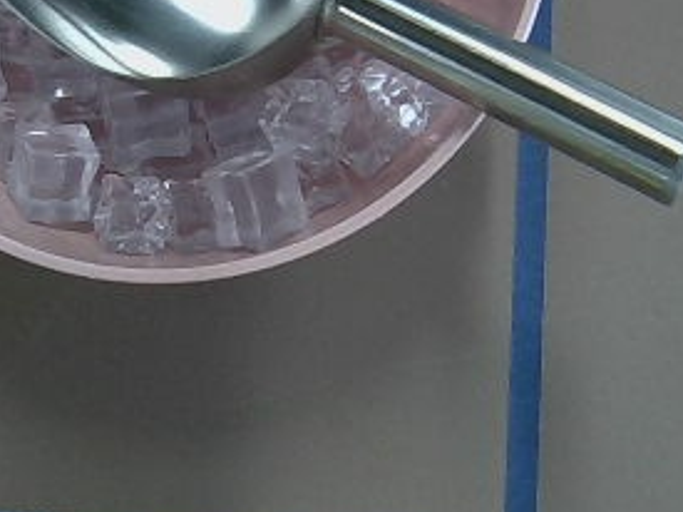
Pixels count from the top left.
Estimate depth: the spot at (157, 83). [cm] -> 29.5 centimeters.
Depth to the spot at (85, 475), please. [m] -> 0.376 meters.
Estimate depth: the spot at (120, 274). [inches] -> 11.4 inches.
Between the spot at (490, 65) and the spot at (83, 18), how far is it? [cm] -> 10.9 centimeters.
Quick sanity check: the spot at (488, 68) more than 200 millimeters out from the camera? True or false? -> True.
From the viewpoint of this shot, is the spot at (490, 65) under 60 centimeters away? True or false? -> True.
